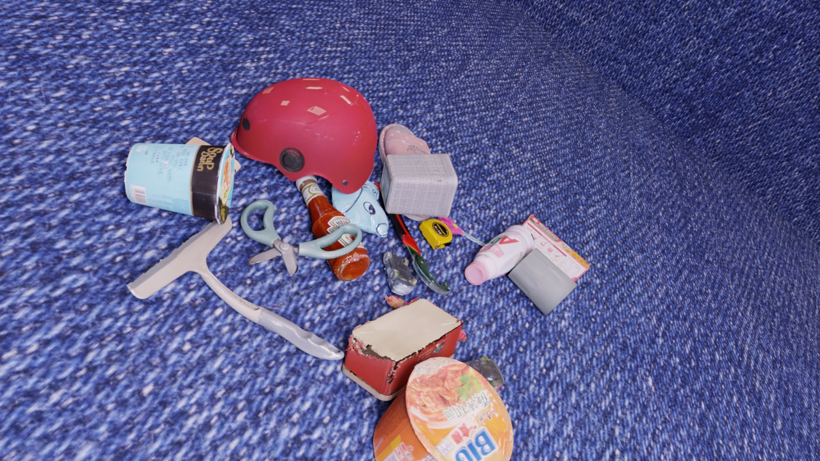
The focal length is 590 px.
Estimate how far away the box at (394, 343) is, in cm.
80.0
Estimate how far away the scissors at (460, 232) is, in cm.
114.6
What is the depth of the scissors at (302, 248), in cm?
83.5
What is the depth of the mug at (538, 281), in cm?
113.0
